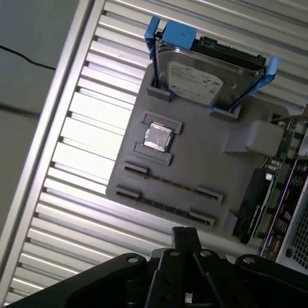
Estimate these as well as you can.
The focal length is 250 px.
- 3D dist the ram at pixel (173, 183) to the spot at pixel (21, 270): 26 cm
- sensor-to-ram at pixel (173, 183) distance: 36 cm
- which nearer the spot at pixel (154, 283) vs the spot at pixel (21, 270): the spot at pixel (154, 283)
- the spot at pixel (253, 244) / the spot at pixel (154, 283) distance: 33 cm
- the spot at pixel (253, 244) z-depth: 37 cm
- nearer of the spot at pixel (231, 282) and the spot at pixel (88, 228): the spot at pixel (231, 282)
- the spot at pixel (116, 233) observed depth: 38 cm
